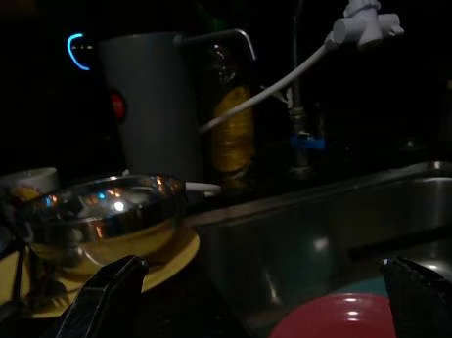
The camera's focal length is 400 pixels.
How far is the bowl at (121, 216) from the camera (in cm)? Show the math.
Physical size ≈ 14.6 cm
Opposite edges: (30, 246), (184, 197)
Size in the image = √((184 − 30)² + (246 − 197)²) = 162 px
Depth = focal length × physical size / size in the image = 400 × 14.6 / 162 = 36.0 cm
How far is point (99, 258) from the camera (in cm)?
35.6
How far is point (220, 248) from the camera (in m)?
0.585
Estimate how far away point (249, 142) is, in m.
0.655
